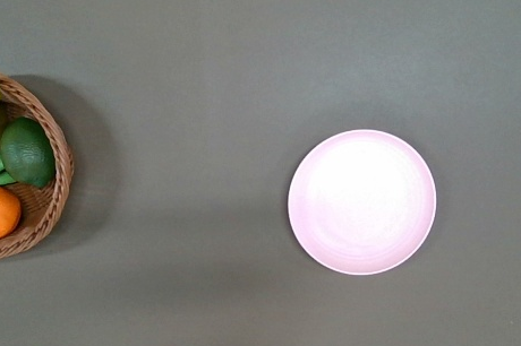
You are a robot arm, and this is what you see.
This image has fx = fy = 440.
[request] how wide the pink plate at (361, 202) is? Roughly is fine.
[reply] 20 centimetres
